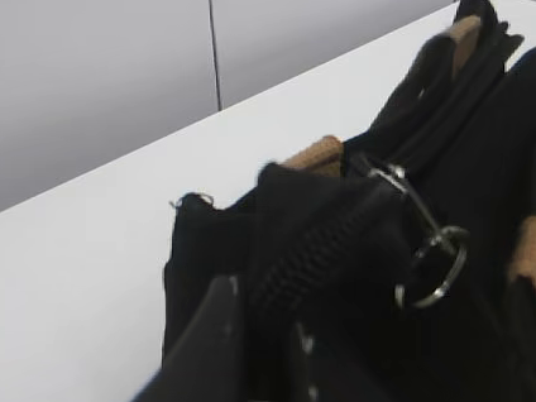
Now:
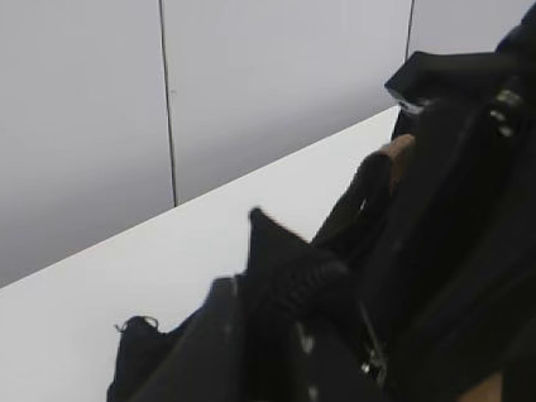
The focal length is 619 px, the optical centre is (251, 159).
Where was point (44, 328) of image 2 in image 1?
[97, 222]
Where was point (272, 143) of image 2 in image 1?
[315, 49]
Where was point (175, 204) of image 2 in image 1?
[219, 106]
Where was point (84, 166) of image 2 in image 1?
[127, 69]
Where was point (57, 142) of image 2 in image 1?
[100, 44]
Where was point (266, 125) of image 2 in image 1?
[309, 30]
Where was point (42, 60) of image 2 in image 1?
out of view
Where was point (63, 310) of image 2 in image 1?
[114, 206]
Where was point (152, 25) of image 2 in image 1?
out of view
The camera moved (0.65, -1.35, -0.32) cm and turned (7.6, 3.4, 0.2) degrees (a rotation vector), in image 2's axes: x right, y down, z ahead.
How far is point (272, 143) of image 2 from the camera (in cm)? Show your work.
Same point in image 1: (315, 49)
Lens distortion: small
Without the rotation = (315, 49) rotated by (-7.6, -3.4, -0.2) degrees = (277, 132)
Disparity in y = 132 - 143 = -11 px
Pixels from centre = 132 - 159 = -27 px
Depth = (focal length * move down - pixels from centre * move ahead) / disparity = (619 * (-1.35) - (-27) * (-0.32)) / (-11) = (-835.65 - 8.64) / (-11) = -844.29 / (-11) = 76.8 cm
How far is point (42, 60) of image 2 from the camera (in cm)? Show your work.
Same point in image 1: out of view, so can't triangulate
Estimated depth: about 51.6 cm
